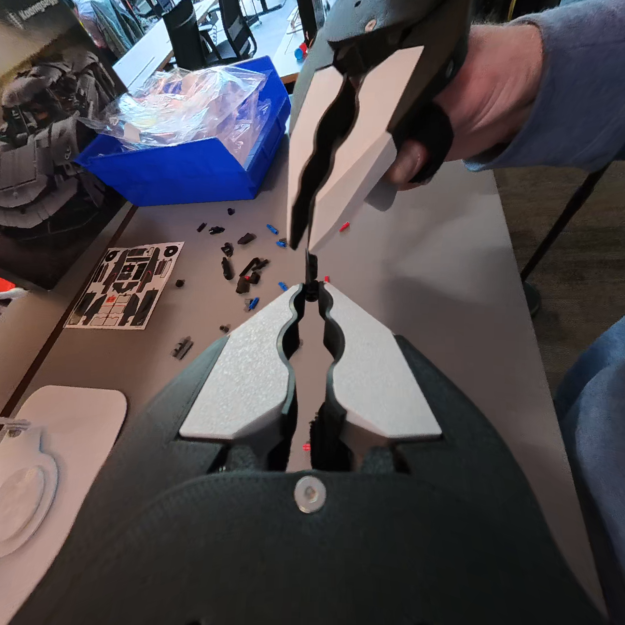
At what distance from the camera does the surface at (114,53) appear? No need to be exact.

Depth: 3.47 m.

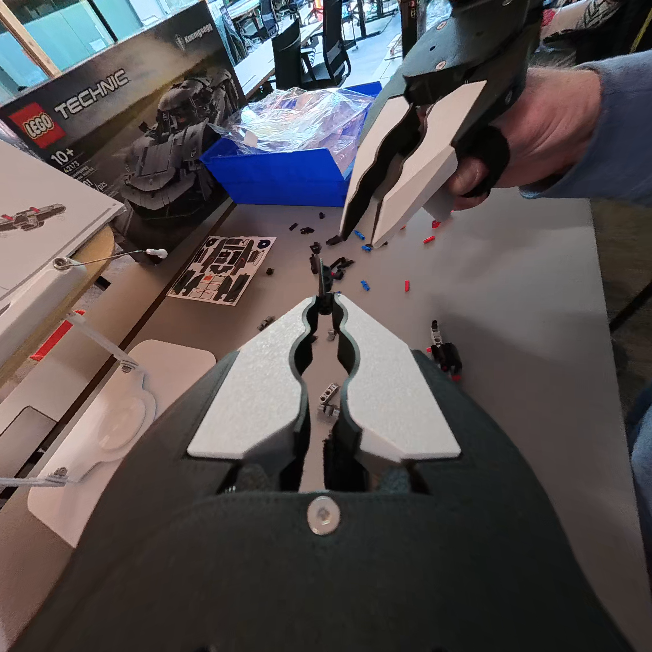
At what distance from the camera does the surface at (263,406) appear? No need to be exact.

Depth: 0.07 m.

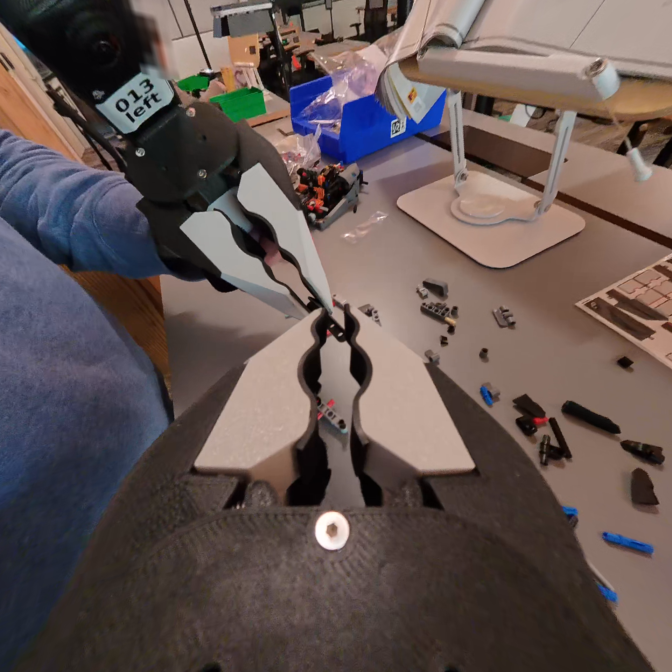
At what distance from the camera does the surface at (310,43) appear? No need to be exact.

Depth: 3.77 m.

